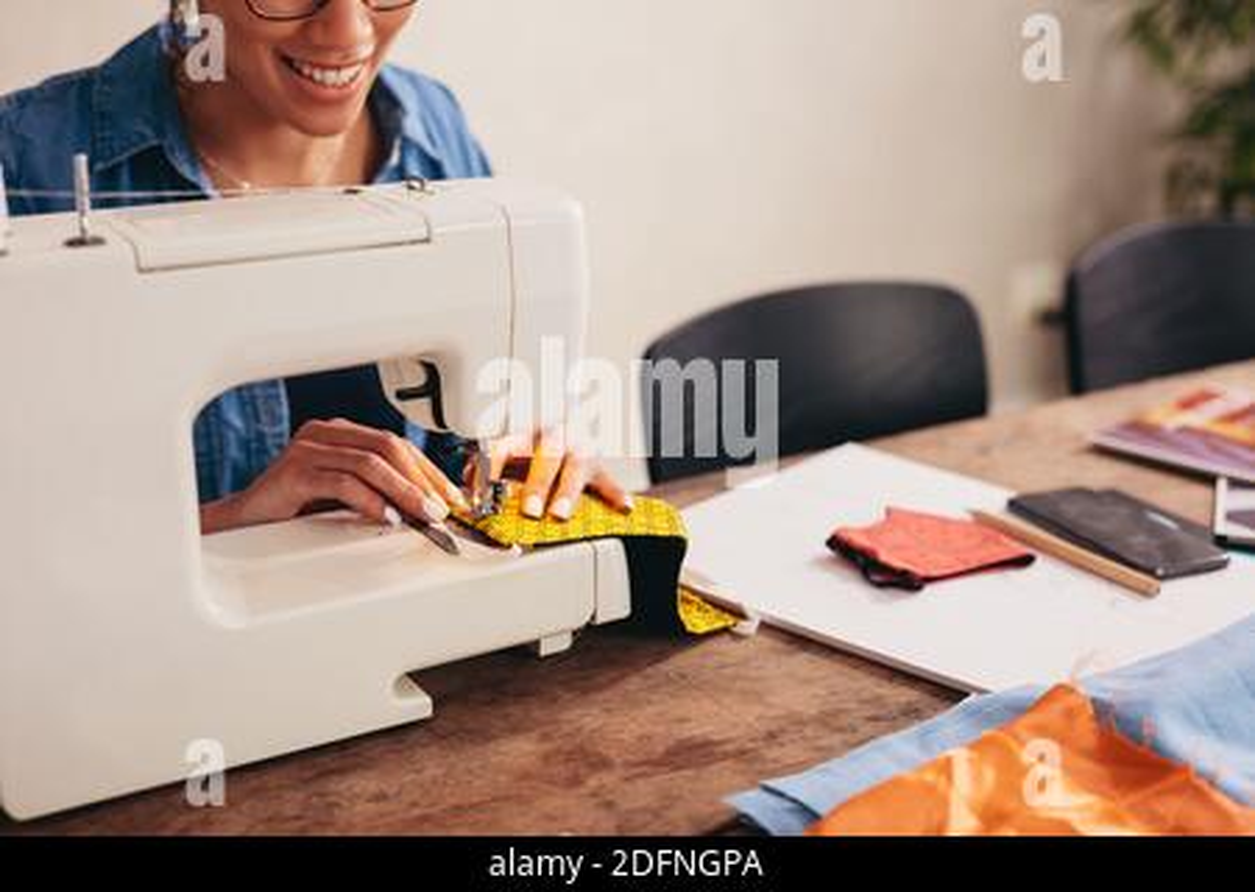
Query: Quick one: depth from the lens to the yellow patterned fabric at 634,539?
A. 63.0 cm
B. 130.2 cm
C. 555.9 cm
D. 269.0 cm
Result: B
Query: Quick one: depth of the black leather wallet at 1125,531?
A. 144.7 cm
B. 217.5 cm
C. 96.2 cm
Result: A
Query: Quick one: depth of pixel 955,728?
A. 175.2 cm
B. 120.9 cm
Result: B
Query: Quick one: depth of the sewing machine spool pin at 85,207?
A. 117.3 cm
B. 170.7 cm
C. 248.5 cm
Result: A
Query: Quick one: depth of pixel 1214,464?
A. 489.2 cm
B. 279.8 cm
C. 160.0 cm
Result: C
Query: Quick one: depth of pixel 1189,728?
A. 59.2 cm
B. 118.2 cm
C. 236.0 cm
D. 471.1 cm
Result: B
